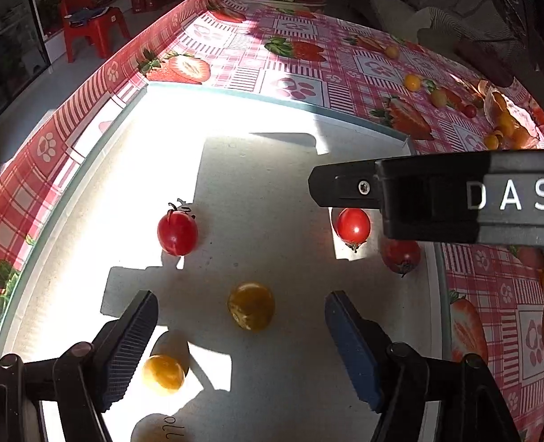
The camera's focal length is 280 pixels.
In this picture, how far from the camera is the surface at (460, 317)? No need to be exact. I'd estimate 0.15 meters.
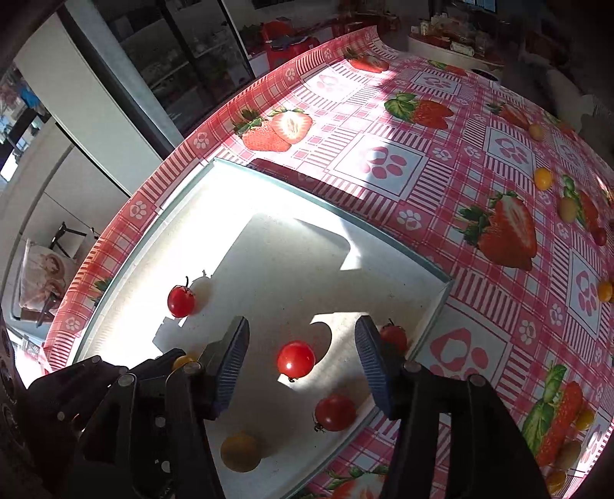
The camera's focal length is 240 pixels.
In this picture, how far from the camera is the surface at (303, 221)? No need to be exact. I'd estimate 0.17 meters.
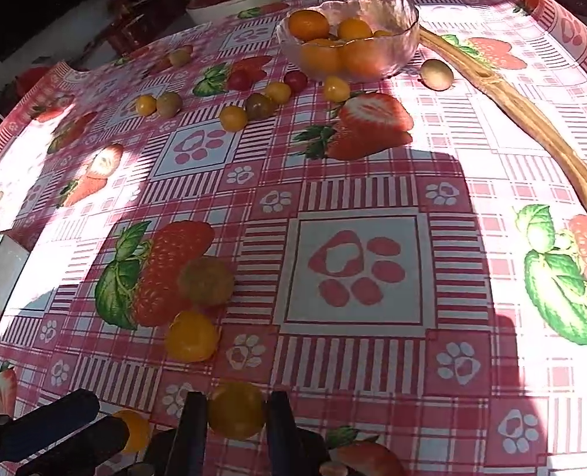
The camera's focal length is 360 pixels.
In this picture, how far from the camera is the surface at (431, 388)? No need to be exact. I'd estimate 0.13 meters.
